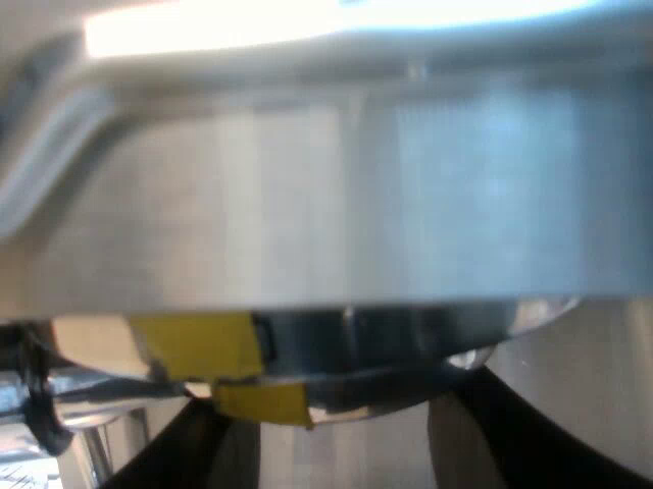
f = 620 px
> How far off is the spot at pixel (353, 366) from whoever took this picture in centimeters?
It's about 9.0cm away.
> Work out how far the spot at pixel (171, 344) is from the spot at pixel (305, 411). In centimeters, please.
~2.6cm
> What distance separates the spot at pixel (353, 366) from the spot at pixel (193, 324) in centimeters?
Somewhere around 2.4cm.
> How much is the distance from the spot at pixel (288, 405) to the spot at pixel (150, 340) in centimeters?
It's about 2.6cm.
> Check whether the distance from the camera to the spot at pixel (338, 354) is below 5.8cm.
Nope.
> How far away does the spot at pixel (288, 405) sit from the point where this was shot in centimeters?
Estimated at 10.1cm.
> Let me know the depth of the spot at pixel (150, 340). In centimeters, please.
It's 8.6cm away.
